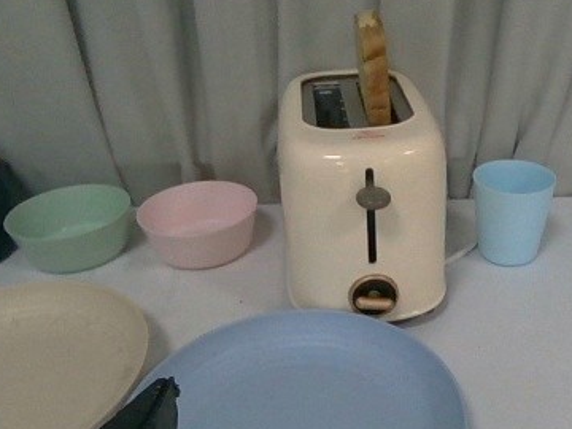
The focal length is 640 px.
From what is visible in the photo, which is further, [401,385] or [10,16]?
[10,16]

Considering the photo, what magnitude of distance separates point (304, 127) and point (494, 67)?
9.22 inches

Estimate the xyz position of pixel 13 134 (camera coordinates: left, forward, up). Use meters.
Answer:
(0.284, 0.703, 0.084)

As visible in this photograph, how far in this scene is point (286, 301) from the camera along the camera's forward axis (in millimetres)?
573

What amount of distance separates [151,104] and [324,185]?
11.28 inches

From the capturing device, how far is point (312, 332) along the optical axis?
19.76 inches

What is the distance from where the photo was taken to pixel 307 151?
0.470m

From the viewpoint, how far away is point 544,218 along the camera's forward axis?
56.8 centimetres

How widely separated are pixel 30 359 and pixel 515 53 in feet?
1.667

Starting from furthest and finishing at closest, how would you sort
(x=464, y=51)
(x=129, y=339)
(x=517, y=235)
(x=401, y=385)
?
(x=464, y=51), (x=517, y=235), (x=129, y=339), (x=401, y=385)

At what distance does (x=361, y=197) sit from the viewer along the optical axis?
45.0cm

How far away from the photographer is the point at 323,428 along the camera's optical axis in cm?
43.0

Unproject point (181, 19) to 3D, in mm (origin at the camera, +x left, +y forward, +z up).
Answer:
(98, 632, 187)

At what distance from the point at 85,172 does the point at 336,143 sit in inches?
14.35

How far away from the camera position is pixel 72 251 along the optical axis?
62.7 cm

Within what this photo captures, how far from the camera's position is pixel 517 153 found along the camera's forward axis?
2.162 ft

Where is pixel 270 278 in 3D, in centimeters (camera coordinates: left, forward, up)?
(1.3, 60.5, -6.1)

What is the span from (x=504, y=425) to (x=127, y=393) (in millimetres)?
264

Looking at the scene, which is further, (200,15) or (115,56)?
(115,56)

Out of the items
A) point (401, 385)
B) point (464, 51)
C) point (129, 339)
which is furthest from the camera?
point (464, 51)

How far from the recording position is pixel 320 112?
549 mm

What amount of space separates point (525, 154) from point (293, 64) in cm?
26.3

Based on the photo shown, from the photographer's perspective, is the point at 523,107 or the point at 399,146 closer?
the point at 399,146
